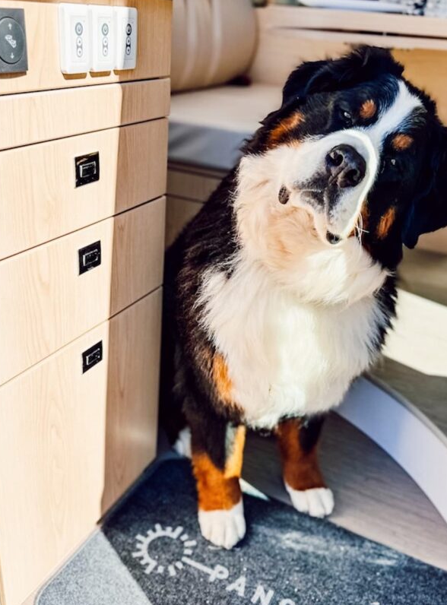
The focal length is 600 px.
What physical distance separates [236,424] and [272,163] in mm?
605

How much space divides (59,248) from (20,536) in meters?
0.57

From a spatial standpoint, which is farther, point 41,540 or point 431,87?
point 431,87

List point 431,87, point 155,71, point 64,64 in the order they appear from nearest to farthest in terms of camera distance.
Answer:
1. point 64,64
2. point 155,71
3. point 431,87

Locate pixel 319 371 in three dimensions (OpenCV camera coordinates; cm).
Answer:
(21, 15, 128)

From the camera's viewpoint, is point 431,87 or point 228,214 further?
point 431,87

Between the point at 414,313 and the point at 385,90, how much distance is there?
3.33 ft

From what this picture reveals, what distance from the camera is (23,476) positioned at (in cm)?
112

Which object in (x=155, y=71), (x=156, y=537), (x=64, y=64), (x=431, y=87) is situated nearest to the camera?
(x=64, y=64)

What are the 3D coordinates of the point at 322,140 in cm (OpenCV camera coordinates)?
(17, -28, 105)

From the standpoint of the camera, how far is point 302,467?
154 centimetres

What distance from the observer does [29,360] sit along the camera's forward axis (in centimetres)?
106

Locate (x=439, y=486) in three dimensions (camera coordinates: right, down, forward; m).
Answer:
(0.56, 0.48, 1.54)

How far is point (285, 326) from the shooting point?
1.23 meters

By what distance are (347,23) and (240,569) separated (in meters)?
1.40

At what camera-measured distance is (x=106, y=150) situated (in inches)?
44.1

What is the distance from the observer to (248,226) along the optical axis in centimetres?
118

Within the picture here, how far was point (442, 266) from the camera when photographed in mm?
2171

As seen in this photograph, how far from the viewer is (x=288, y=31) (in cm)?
172

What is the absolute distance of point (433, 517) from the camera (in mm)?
1560

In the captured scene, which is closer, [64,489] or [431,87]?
[64,489]

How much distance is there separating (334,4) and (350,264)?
0.92 m

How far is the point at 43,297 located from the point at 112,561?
2.17 ft
